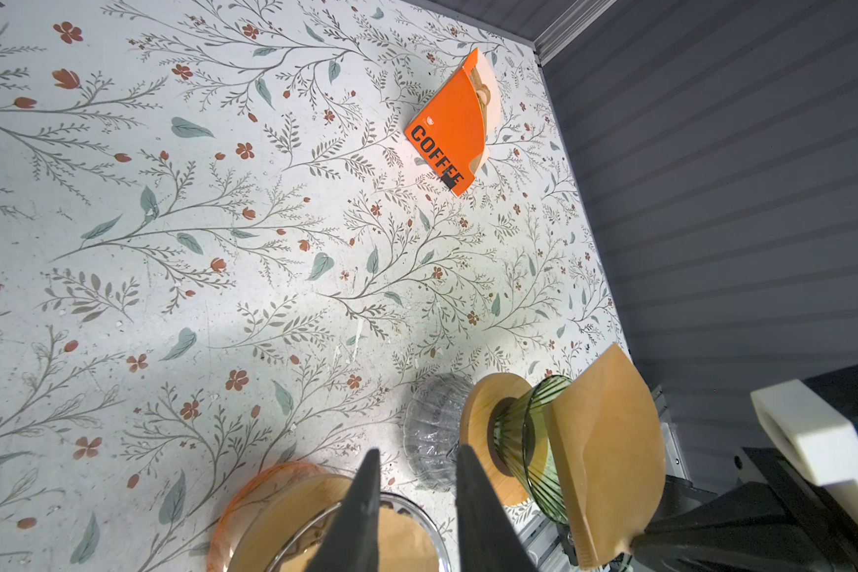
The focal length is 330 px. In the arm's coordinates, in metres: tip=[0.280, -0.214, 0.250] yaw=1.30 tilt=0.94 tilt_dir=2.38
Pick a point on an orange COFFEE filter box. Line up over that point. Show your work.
Orange COFFEE filter box: pixel (449, 128)
Going straight down, the gripper lands at: (263, 421)
Error right in the picture ≈ 0.156 m
Error up in the picture ≈ 0.307 m
Picture right, in the arm's axes = (cos(yaw), sin(yaw)) = (cos(1.30), sin(1.30)) = (0.267, 0.964)
Picture up, in the arm's axes = (-sin(yaw), cos(yaw)) = (-0.964, 0.267)
Move = error right × picture right + error up × picture up = 0.156 × (0.267, 0.964) + 0.307 × (-0.964, 0.267) = (-0.254, 0.232) m
Target = tip + move = (0.280, -0.214) + (-0.254, 0.232) = (0.026, 0.018) m
Distance to move = √((-0.254)² + 0.232²) = 0.344 m
Lined up before moving (within 0.02 m)? 0.344 ≥ 0.02, so no
